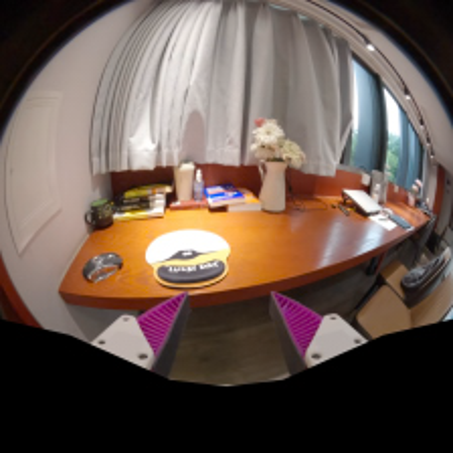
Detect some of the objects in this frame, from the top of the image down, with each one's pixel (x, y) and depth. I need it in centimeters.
1. white flower: [269, 134], 59.1 cm
2. white flower: [263, 152], 64.0 cm
3. white flower: [292, 154], 61.1 cm
4. clear spray bottle: [199, 185], 72.5 cm
5. yellow book: [150, 189], 68.7 cm
6. blue book: [225, 195], 75.9 cm
7. white flower vase: [272, 197], 73.7 cm
8. silver laptop: [360, 199], 90.2 cm
9. yellow book: [251, 203], 74.2 cm
10. yellow book: [158, 211], 65.1 cm
11. dark green mug: [100, 215], 51.9 cm
12. mouse pad: [189, 257], 45.0 cm

